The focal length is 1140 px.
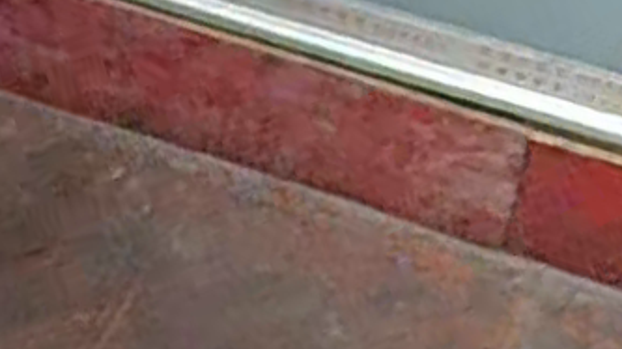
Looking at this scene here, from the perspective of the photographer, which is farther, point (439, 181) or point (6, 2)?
point (6, 2)

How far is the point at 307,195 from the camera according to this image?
1429 millimetres

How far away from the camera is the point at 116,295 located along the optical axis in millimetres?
1372

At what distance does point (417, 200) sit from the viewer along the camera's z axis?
137.7cm

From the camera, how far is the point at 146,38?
1406 millimetres

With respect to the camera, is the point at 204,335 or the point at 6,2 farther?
the point at 6,2

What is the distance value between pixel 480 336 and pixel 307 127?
1.043 feet

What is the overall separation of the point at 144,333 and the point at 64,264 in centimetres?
14.8

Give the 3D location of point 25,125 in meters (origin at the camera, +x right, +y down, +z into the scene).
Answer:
(-0.374, -0.065, 1.526)

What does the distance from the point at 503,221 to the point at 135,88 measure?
49.0cm

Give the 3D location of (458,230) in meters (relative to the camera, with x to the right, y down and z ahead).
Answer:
(0.180, 0.068, 1.387)

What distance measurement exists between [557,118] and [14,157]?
702mm

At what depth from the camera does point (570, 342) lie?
1.33 metres

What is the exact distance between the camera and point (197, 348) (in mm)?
1313

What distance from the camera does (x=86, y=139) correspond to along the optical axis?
1.50 meters

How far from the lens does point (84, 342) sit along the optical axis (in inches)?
52.52

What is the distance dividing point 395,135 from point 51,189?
0.44 meters

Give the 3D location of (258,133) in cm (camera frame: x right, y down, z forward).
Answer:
(-6.4, -5.1, 140.9)

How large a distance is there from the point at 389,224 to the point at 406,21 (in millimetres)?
274

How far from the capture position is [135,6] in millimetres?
1387
